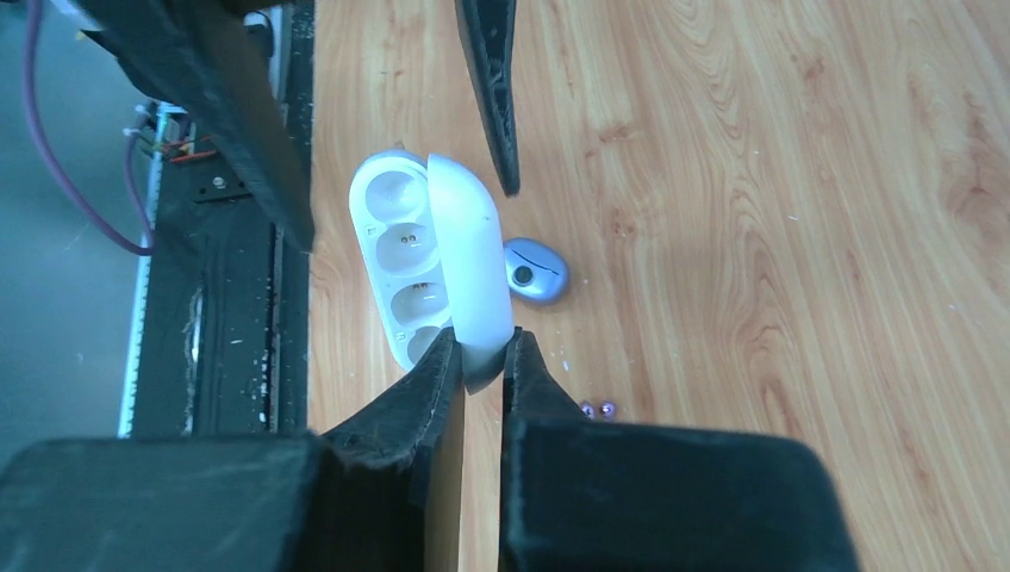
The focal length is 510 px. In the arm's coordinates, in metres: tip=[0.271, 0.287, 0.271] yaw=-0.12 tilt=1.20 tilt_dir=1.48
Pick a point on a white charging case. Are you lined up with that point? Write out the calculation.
White charging case: pixel (409, 199)
Spot straight below the gripper: (479, 344)
Error right in the image ≈ -0.015 m
Error up in the image ≈ 0.032 m
Image right, in the arm's axes = (cos(yaw), sin(yaw)) = (cos(-0.12), sin(-0.12)) = (0.993, -0.120)
Image up, in the arm's axes = (-sin(yaw), cos(yaw)) = (0.120, 0.993)
Move = error right × image right + error up × image up = -0.015 × (0.993, -0.120) + 0.032 × (0.120, 0.993) = (-0.011, 0.034) m
Target = tip + move = (0.271, 0.287) + (-0.011, 0.034) = (0.260, 0.321) m
Length of the move = √((-0.011)² + 0.034²) = 0.036 m
Lined up (within 0.02 m)? 0.036 ≥ 0.02, so no
